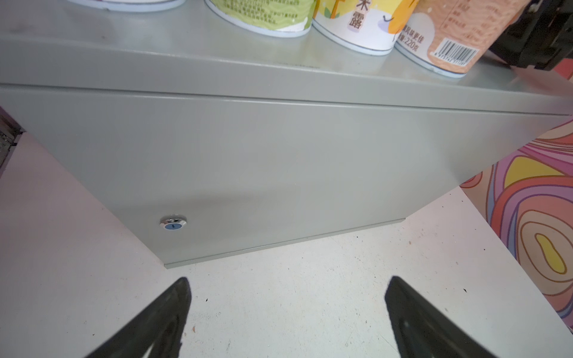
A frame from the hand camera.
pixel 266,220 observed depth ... 28.3 cm.
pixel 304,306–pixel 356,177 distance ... 25.7 cm.
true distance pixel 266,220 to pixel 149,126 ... 19.4 cm.
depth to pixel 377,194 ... 30.5 cm.
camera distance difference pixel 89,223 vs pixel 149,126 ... 23.4 cm.
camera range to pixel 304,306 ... 36.3 cm.
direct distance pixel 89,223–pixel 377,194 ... 49.0 cm.
